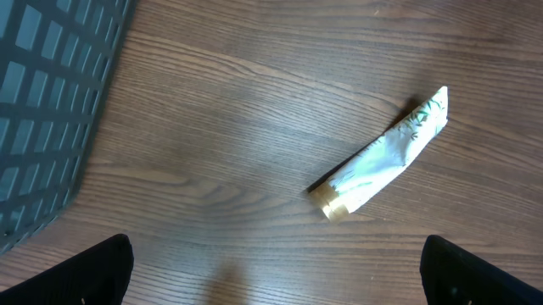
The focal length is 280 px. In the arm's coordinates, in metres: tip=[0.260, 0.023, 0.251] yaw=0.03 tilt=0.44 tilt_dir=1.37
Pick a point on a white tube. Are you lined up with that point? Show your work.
White tube: pixel (385, 158)
Where the gripper would land: (250, 174)
Offset right in the picture ≈ 0.167 m
Offset up in the picture ≈ 0.022 m
Picture right, in the arm's axes = (cos(yaw), sin(yaw)) = (cos(0.03), sin(0.03)) = (1.000, 0.030)
Picture up, in the arm's axes = (-sin(yaw), cos(yaw)) = (-0.030, 1.000)
Move = offset right · picture right + offset up · picture up = 0.167 · (1.000, 0.030) + 0.022 · (-0.030, 1.000) = (0.166, 0.027) m
New position = tip + move = (0.260, 0.023) + (0.166, 0.027) = (0.426, 0.050) m
Distance to move = √(0.166² + 0.027²) = 0.168 m
Lined up (within 0.02 m)? 0.168 ≥ 0.02, so no
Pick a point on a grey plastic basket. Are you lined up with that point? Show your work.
Grey plastic basket: pixel (63, 35)
Where the gripper would land: (250, 174)
Offset right in the picture ≈ -0.143 m
Offset up in the picture ≈ 0.117 m
Picture right, in the arm's axes = (cos(yaw), sin(yaw)) = (cos(0.03), sin(0.03)) = (1.000, 0.030)
Picture up, in the arm's axes = (-sin(yaw), cos(yaw)) = (-0.030, 1.000)
Move = offset right · picture right + offset up · picture up = -0.143 · (1.000, 0.030) + 0.117 · (-0.030, 1.000) = (-0.147, 0.113) m
New position = tip + move = (0.260, 0.023) + (-0.147, 0.113) = (0.113, 0.136) m
Distance to move = √((-0.147)² + 0.113²) = 0.185 m
Lined up (within 0.02 m)? 0.185 ≥ 0.02, so no
